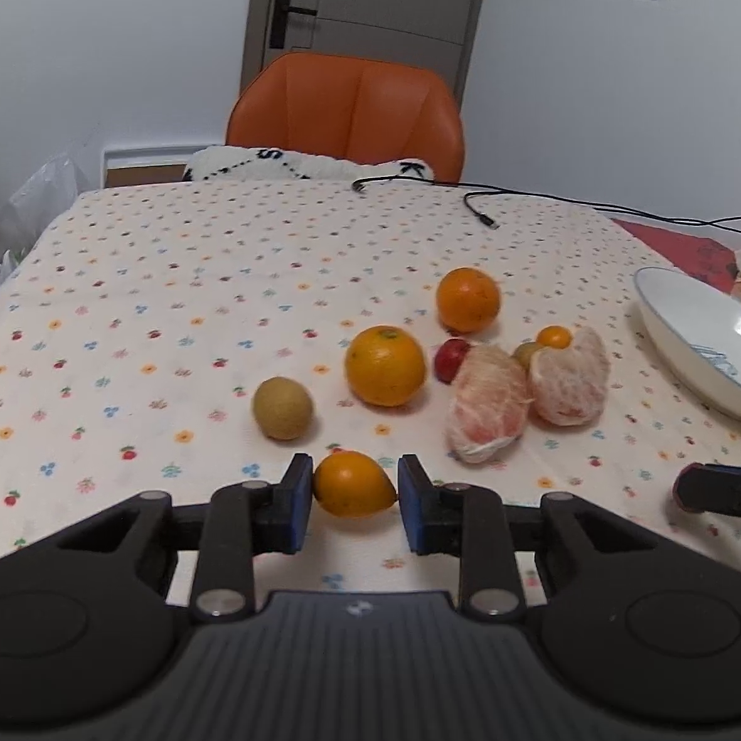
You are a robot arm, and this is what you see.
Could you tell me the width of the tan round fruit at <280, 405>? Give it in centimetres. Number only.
2.6
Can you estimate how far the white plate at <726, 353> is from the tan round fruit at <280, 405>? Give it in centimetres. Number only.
39.5
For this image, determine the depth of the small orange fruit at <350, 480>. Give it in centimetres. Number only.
14.6
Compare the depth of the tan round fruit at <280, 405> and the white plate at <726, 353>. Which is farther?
white plate
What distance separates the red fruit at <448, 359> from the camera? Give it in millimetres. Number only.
242
